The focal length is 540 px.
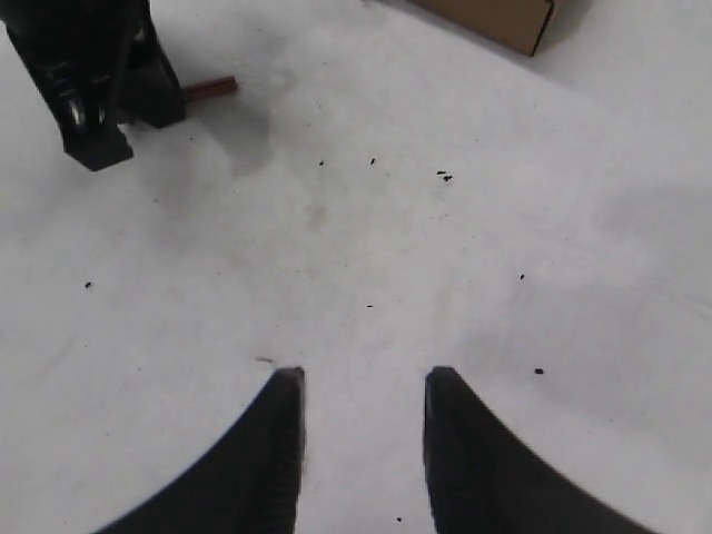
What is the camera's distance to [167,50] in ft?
1.074

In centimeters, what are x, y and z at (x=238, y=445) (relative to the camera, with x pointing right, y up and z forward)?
(-1.8, -3.0, 8.1)

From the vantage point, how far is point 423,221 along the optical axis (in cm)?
30.2

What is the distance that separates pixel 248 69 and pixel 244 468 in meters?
0.286

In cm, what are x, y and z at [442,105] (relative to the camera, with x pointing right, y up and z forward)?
(4.7, 8.0, 31.2)

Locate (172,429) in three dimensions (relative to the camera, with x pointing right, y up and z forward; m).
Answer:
(-0.099, -0.098, 0.291)

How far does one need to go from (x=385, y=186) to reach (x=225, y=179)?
3.61 inches

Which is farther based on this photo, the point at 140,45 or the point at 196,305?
the point at 196,305

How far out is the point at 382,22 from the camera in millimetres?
322

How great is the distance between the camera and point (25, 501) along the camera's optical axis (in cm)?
28.8

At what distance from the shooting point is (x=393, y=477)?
28.1 centimetres

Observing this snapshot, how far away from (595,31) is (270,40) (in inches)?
7.40

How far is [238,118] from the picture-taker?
31.8 centimetres

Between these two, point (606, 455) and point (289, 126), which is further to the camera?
point (289, 126)

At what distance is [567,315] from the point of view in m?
0.289

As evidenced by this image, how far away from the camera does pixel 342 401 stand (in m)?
0.288

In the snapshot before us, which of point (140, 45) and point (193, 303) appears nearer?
point (140, 45)

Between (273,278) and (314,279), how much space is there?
0.075 ft

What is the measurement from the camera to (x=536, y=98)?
0.309 meters

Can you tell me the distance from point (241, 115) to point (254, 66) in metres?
0.031

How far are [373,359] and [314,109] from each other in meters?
0.146
